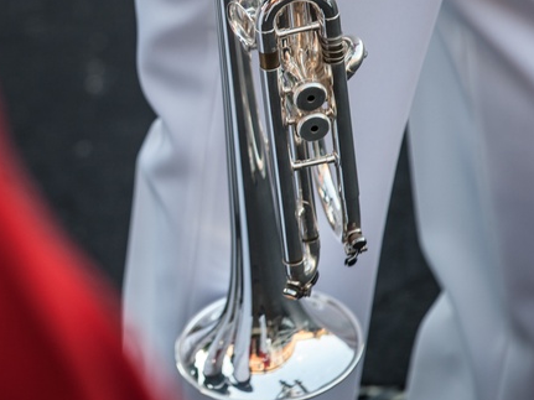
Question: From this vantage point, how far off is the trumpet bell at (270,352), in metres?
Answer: 1.388 m

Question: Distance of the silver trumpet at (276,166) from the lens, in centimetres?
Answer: 129.4 cm

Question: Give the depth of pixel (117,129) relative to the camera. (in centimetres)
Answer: 202.9 cm

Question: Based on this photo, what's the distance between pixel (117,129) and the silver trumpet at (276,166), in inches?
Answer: 29.1 in

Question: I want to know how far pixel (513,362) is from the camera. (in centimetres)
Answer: 150.1 cm

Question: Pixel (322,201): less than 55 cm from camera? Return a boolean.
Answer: false

